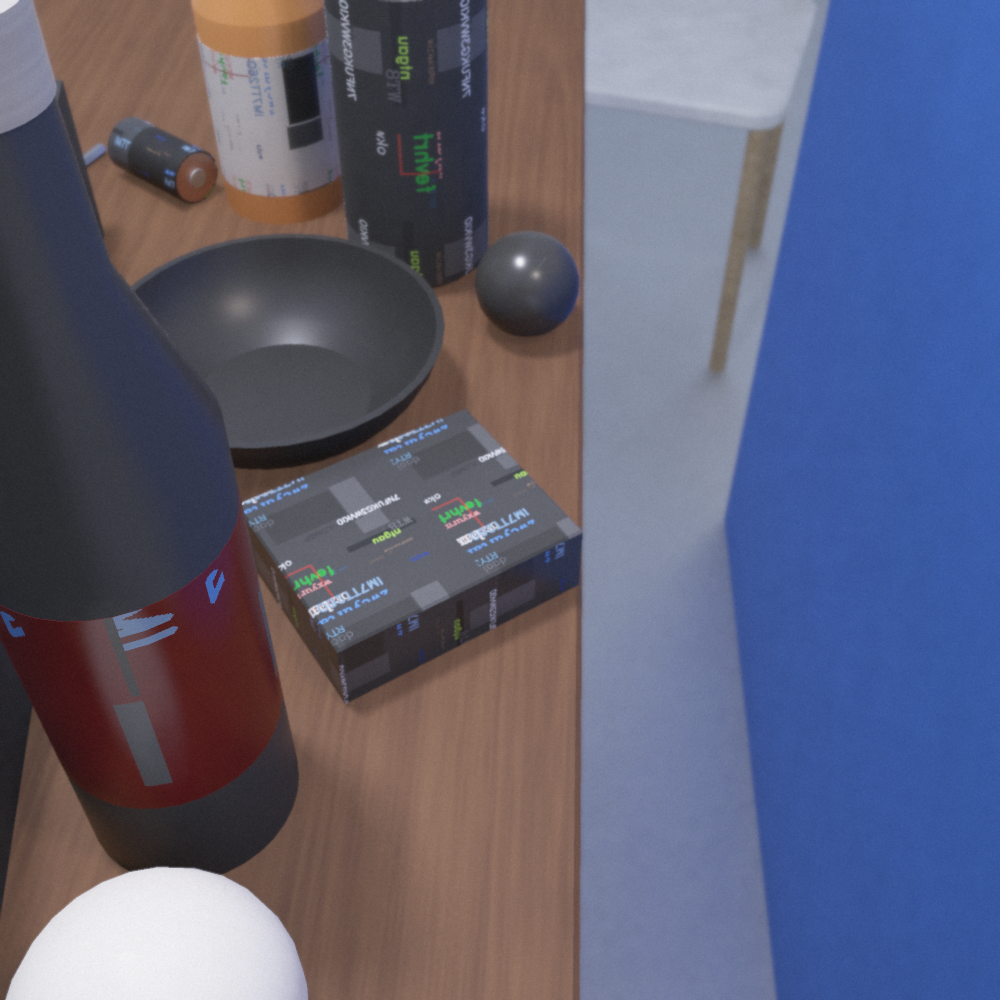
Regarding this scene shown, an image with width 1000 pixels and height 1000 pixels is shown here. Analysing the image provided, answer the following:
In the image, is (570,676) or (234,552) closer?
(234,552)

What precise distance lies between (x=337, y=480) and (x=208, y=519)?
0.149 meters

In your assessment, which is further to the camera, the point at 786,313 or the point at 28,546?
the point at 786,313

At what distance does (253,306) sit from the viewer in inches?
19.12

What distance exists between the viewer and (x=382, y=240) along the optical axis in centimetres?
49.7

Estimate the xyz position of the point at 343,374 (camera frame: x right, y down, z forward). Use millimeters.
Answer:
(-62, -50, 472)

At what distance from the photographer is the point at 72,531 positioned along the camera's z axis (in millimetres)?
227

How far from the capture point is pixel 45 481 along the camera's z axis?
0.221m

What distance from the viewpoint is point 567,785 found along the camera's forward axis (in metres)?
0.348

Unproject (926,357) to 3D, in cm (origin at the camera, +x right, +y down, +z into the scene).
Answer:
(30.0, -10.0, 83.4)

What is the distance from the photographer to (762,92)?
1660mm

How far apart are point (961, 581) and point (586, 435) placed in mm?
1116

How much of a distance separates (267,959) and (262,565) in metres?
0.157

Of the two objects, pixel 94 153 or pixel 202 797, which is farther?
pixel 94 153

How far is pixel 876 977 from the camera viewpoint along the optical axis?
891mm

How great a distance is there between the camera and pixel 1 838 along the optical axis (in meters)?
0.326

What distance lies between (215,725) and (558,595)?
0.477 ft
